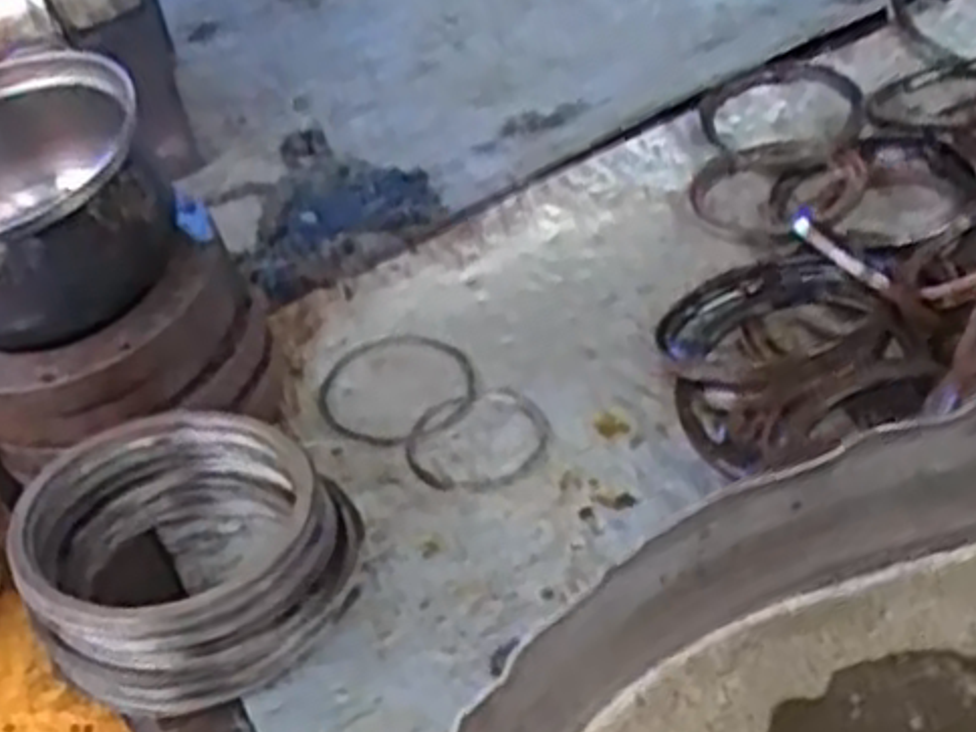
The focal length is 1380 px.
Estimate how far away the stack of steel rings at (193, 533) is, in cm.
100.9
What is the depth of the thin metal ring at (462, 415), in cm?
112.0
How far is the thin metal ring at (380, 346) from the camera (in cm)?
117.4
